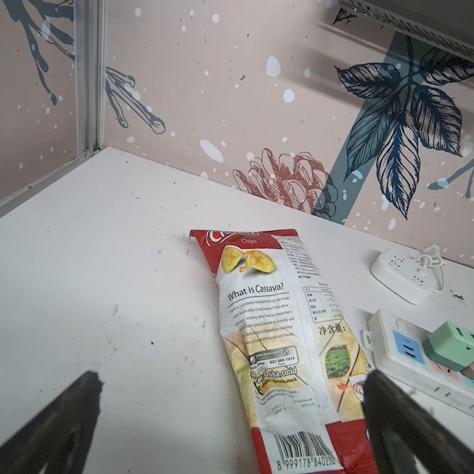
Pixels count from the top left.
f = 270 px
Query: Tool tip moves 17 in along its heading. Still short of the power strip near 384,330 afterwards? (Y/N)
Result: N
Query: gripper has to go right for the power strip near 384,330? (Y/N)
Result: Y
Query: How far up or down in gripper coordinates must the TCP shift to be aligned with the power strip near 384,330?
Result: 6.9 in down
